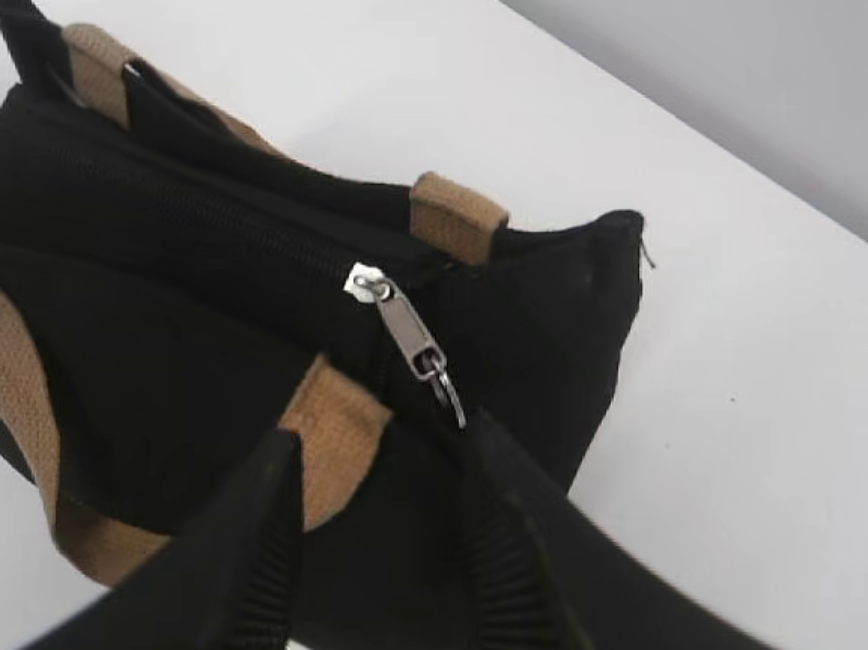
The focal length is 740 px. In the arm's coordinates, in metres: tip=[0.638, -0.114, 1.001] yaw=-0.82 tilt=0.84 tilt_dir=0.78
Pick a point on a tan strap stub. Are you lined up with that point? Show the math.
Tan strap stub: at (452, 217)
Going straight down, the gripper lands at: (394, 595)
Offset right in the picture ≈ 0.017 m
Offset up in the picture ≈ 0.069 m
Picture right, in the arm's axes = (cos(yaw), sin(yaw)) = (cos(-0.82), sin(-0.82)) = (0.682, -0.731)
Picture up, in the arm's axes = (-sin(yaw), cos(yaw)) = (0.731, 0.682)
Move = offset right · picture right + offset up · picture up = 0.017 · (0.682, -0.731) + 0.069 · (0.731, 0.682) = (0.062, 0.035) m
Goal = tip + move = (0.638, -0.114) + (0.062, 0.035) = (0.700, -0.079) m
Distance to move = √(0.062² + 0.035²) = 0.071 m
Lined up (within 0.02 m)? 0.071 ≥ 0.02, so no
